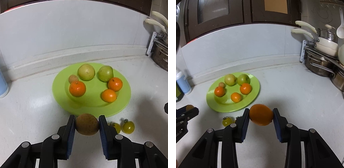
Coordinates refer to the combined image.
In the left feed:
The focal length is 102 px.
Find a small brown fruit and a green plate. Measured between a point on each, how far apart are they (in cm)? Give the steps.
Small brown fruit: pixel (87, 124), depth ≈ 10.0 cm
Green plate: pixel (122, 102), depth ≈ 24.4 cm
Gap in the image plane ≈ 8.9 cm
Depth gap = 24.4 - 10.0 = 14.4 cm
Distance = sqrt(gap in the image plane^2 + depth gap^2) = sqrt(8.9^2 + 14.4^2) = 16.9 cm
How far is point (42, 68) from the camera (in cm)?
33.6
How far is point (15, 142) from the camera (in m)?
0.167
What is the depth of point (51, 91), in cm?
28.0
